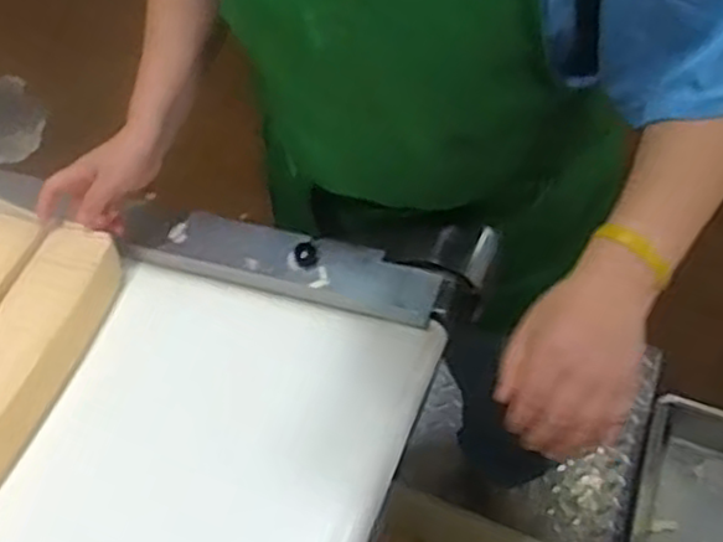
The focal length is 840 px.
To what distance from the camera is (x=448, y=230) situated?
894 mm

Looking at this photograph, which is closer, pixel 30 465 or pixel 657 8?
pixel 657 8

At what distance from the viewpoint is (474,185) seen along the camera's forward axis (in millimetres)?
835

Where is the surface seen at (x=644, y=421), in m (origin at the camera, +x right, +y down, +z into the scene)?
(0.550, 0.298, 1.705)

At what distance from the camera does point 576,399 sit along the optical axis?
59.1cm

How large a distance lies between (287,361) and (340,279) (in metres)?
0.101

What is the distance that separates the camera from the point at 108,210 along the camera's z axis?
86.5cm

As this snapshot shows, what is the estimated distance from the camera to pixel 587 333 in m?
0.598

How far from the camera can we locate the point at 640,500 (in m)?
1.601

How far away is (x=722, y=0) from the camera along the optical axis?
0.637 metres

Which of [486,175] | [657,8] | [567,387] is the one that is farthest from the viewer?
[486,175]

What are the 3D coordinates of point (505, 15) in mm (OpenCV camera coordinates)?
(108, -194, 670)

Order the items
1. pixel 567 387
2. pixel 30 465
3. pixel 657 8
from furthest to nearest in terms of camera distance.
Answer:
pixel 30 465, pixel 657 8, pixel 567 387

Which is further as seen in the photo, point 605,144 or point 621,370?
point 605,144

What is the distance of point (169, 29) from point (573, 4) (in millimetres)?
407

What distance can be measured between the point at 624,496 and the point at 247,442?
107.5 cm

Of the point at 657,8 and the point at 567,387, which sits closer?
the point at 567,387

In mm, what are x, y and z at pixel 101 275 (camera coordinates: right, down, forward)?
(-263, 5, 828)

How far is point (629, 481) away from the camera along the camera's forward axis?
1.644 meters

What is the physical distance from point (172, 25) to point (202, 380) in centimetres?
36.4

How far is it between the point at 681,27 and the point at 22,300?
614 mm

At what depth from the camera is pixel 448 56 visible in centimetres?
69.7

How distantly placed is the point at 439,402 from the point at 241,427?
0.950 metres
